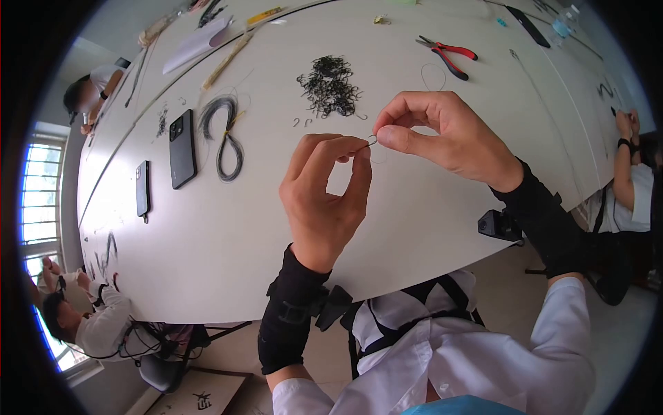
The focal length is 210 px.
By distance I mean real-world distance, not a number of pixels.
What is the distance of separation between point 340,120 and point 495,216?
252 mm

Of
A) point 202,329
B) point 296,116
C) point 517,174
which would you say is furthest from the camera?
point 202,329

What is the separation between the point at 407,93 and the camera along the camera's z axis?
163mm

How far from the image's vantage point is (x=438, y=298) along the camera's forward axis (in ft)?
1.367

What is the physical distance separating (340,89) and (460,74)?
8.28 inches

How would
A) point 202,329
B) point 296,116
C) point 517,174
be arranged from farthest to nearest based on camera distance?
1. point 202,329
2. point 296,116
3. point 517,174

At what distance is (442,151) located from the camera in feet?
0.500

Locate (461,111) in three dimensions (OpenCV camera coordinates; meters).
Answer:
(0.097, -0.089, 0.140)

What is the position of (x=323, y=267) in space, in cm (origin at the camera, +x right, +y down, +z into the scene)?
(-2.2, 5.0, 21.2)

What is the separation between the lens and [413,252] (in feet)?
0.950

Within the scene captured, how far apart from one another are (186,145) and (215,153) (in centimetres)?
8.2

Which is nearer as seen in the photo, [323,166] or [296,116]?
[323,166]

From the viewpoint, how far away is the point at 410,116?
18.6cm

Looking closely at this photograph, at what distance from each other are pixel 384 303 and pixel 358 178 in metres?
0.339

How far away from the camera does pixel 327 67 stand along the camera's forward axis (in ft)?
0.948

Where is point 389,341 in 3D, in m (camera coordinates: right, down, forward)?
(0.092, 0.255, 0.382)

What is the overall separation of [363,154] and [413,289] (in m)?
0.352

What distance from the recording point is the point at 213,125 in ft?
1.026

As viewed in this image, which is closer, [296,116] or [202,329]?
[296,116]

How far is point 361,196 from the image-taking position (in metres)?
0.191

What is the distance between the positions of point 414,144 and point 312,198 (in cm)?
9.4

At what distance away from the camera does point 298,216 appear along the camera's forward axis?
171mm
